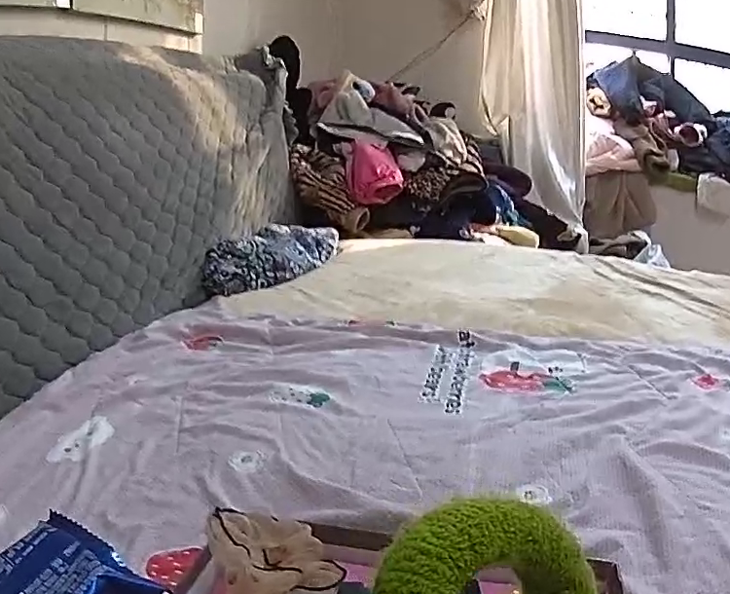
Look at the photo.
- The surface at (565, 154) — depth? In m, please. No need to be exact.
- around 2.35 m
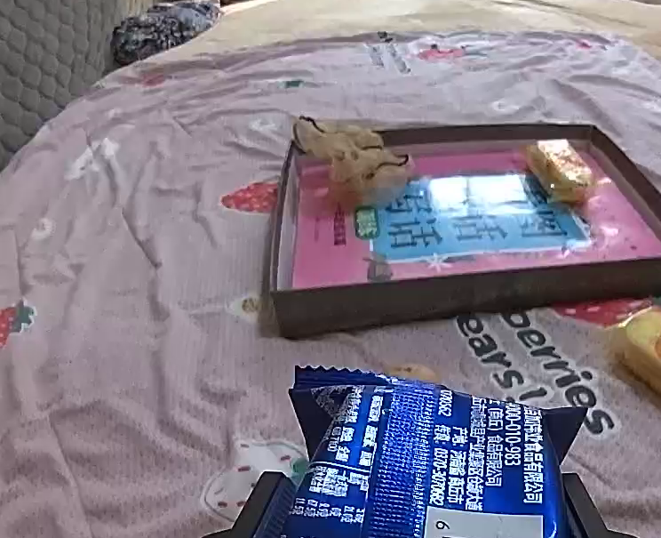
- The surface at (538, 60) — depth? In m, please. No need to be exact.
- around 0.74 m
